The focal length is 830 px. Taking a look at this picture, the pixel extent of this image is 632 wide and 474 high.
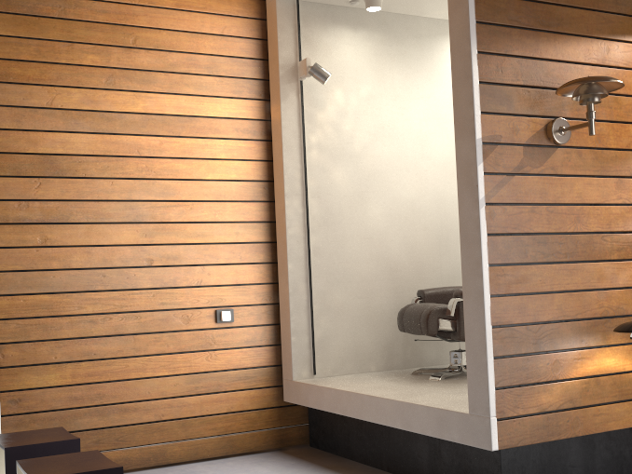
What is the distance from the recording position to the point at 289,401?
5.24 metres

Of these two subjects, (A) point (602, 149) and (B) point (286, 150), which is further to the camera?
(B) point (286, 150)

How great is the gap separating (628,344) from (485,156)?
4.00ft

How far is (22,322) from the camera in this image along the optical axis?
460 centimetres

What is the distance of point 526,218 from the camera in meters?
3.73

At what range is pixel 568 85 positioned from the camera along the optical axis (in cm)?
360

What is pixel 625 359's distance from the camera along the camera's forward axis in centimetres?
397

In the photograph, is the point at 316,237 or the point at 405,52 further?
the point at 405,52

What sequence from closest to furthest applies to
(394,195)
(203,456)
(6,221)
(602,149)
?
(602,149)
(6,221)
(203,456)
(394,195)

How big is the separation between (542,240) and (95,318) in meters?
2.58

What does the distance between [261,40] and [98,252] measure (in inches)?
70.0

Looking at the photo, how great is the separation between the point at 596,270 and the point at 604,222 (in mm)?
240

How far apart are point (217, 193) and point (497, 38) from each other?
2.17m

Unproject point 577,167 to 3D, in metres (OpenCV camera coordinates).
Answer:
(1.22, -0.33, 3.90)

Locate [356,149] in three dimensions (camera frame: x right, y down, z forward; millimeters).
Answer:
(270, -584, 5537)

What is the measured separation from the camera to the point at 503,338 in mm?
3622

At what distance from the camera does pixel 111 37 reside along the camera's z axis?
4.97m

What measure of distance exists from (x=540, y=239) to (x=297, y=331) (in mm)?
1943

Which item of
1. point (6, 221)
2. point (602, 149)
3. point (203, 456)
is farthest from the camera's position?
point (203, 456)

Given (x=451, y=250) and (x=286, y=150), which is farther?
(x=451, y=250)

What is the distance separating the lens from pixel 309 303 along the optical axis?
528 cm

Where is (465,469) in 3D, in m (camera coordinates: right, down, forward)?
(0.73, 1.13, 4.01)

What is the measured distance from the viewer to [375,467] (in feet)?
15.5
